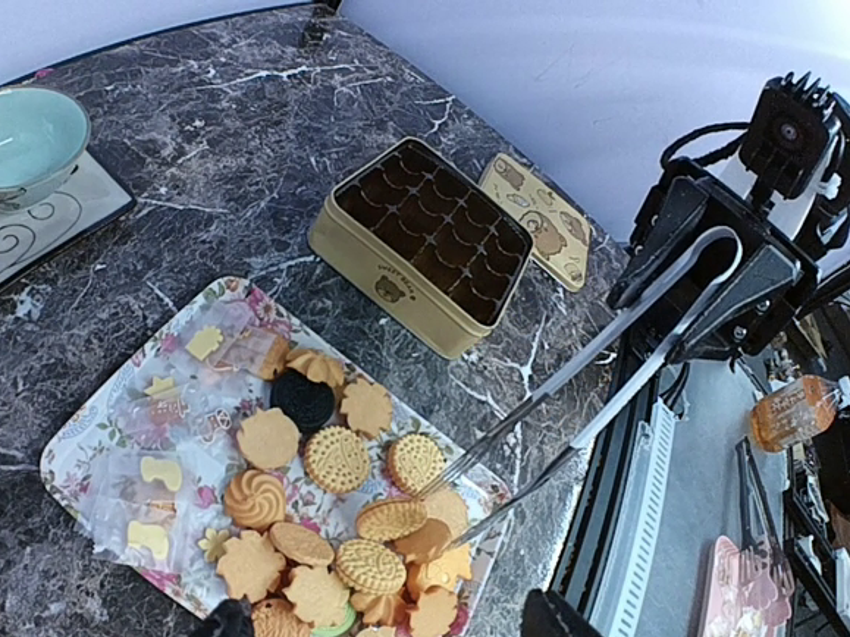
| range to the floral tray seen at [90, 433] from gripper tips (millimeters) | 262 |
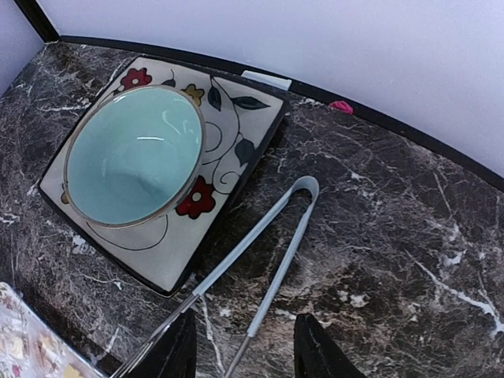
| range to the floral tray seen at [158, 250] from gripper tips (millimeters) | 139 |
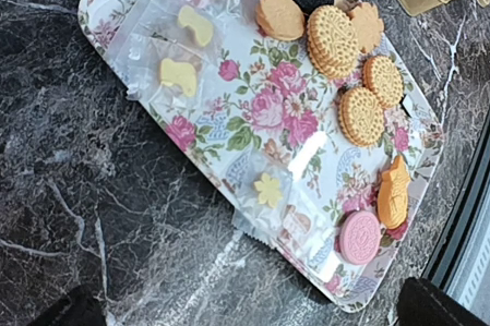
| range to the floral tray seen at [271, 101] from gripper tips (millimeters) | 177 |
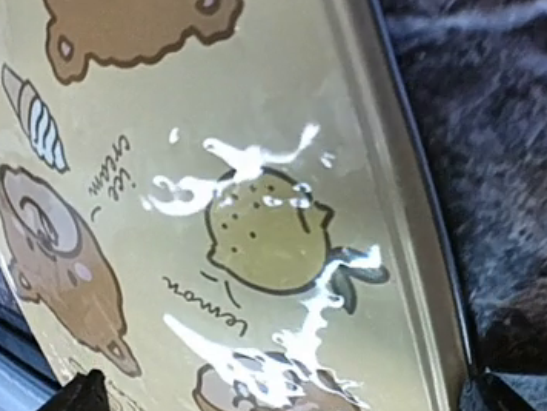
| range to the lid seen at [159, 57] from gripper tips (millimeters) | 74 |
